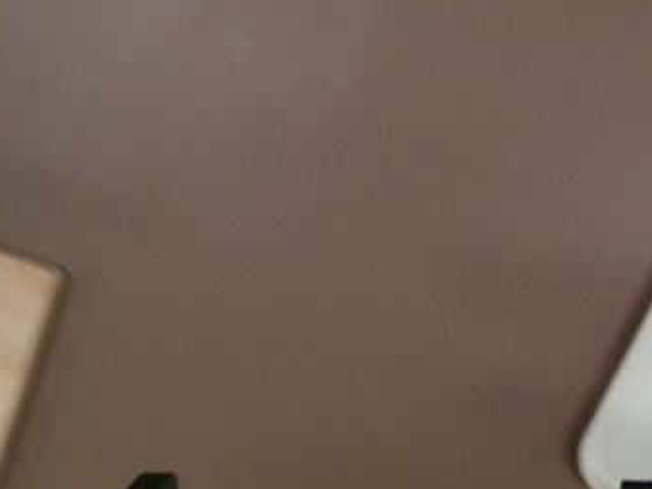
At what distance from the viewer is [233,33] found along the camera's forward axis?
497mm

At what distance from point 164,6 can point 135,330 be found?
8.40 inches

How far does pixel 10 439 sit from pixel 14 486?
0.111 ft

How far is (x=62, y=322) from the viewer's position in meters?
0.532

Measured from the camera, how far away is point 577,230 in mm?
488

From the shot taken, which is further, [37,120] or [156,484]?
[37,120]

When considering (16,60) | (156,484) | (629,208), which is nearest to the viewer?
(156,484)

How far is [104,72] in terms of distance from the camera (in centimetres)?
50.9

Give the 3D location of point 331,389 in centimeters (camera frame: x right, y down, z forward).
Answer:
(0.5, 10.0, 51.8)

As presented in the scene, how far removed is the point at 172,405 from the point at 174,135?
7.16 inches

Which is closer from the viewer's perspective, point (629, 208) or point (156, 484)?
point (156, 484)

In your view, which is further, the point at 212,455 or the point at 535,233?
the point at 212,455

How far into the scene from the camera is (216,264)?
516 millimetres

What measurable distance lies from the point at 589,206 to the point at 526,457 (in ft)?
0.594

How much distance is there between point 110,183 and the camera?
517 millimetres

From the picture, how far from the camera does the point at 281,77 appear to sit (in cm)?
49.7

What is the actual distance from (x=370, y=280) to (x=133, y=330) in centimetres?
16.2

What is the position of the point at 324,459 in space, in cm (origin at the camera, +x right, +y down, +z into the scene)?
(0.0, 14.9, 52.5)

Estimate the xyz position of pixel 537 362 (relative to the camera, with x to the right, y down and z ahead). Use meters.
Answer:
(0.146, 0.082, 0.501)

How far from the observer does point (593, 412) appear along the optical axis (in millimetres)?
501

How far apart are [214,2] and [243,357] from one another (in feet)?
0.768

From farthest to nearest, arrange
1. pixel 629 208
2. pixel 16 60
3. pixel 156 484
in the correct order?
1. pixel 16 60
2. pixel 629 208
3. pixel 156 484

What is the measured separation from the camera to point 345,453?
522 millimetres
